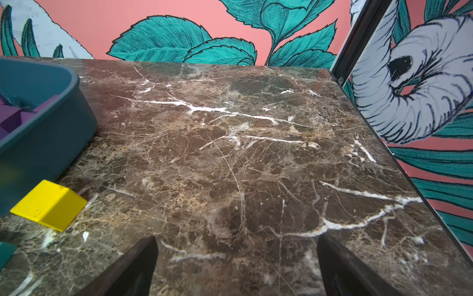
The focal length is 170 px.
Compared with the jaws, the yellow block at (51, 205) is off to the left.
